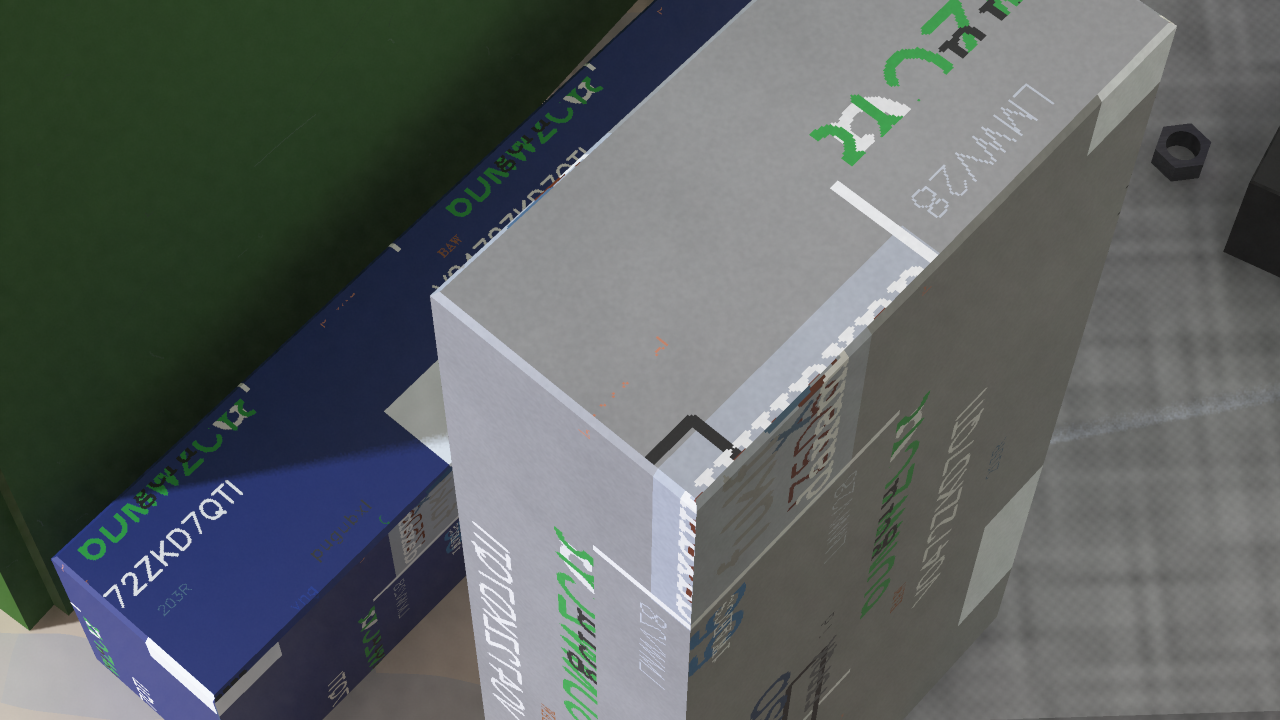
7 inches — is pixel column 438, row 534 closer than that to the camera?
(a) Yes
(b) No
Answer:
b
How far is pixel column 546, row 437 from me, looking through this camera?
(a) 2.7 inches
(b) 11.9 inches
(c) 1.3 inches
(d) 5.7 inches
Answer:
b
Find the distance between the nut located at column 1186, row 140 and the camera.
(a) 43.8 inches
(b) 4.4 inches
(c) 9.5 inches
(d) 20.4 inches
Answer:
d
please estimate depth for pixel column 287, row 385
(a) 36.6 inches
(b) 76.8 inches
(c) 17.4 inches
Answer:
c
